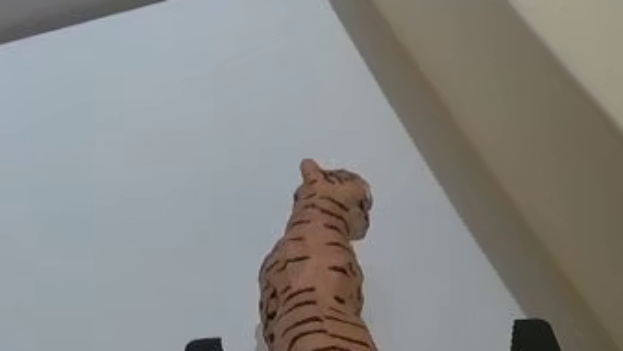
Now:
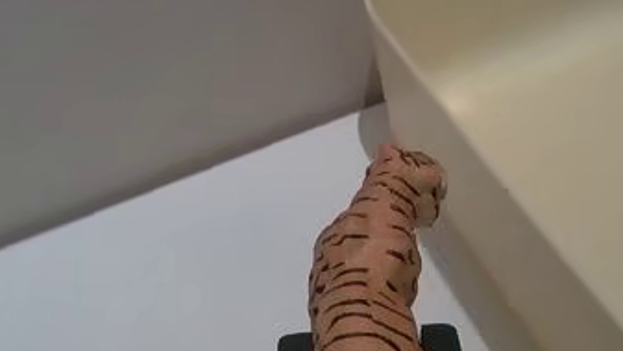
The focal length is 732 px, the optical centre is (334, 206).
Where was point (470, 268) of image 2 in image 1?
[435, 122]
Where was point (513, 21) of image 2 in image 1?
out of view
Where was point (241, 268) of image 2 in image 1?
[183, 105]
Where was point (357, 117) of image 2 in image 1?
out of view
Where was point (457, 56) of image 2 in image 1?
out of view
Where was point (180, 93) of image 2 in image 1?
out of view
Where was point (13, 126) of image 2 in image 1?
out of view
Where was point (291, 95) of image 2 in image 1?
out of view
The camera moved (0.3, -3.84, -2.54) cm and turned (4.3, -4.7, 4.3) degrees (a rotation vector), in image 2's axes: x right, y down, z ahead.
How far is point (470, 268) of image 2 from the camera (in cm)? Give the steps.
In image 1: (435, 122)
Lens distortion: small
Corrected for the turn = (435, 122) rotated by (-4.3, 4.7, -4.3) degrees = (492, 167)
Disparity in y = 167 - 268 = -101 px
Pixels from centre = 167 - 206 = -39 px
Depth = (focal length × move down - pixels from centre × move ahead) / disparity = (732 × (-3.84) - (-39) × (-2.54)) / (-101) = (-2810.88 - 99.06) / (-101) = -2909.94 / (-101) = 28.8 cm
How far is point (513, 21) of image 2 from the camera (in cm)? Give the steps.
In image 1: out of view, so can't triangulate
Estimated depth ≈ 34.1 cm
